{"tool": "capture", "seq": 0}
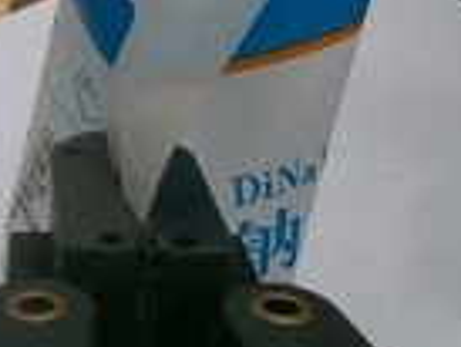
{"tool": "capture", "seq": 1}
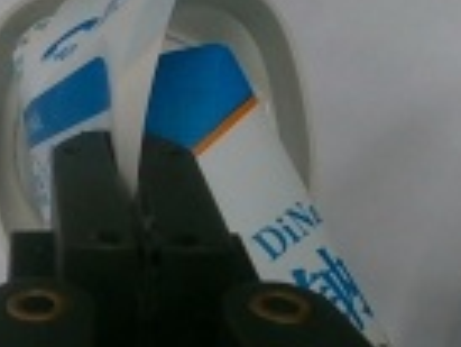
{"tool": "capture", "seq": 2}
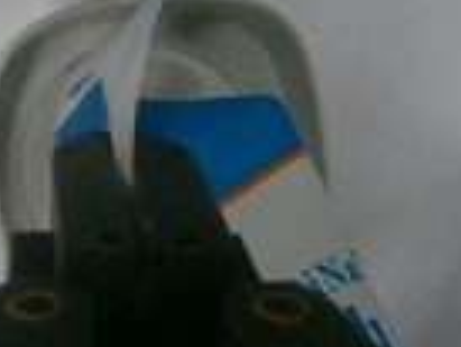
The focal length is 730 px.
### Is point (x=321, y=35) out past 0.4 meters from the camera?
No

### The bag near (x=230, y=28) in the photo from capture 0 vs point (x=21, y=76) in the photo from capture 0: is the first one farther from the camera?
No

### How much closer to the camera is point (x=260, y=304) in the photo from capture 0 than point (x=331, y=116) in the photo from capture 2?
0.199 meters

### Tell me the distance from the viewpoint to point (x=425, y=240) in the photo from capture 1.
0.292 meters

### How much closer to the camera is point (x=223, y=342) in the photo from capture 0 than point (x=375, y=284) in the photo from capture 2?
0.206 meters

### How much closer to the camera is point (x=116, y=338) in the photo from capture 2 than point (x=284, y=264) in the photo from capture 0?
0.061 meters

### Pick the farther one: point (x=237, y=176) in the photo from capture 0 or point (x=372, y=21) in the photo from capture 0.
Point (x=372, y=21) in the photo from capture 0

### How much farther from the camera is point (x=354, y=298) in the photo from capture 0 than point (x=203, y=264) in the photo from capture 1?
0.199 meters

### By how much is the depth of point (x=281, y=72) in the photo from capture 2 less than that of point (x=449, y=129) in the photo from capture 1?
0.123 meters

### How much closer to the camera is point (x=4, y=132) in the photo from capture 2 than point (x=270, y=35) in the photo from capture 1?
0.131 meters

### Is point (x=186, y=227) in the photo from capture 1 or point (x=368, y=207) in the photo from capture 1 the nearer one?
Point (x=186, y=227) in the photo from capture 1

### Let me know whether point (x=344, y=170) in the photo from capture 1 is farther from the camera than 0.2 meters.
Yes

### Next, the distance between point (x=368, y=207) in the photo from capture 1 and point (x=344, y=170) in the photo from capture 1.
0.016 meters

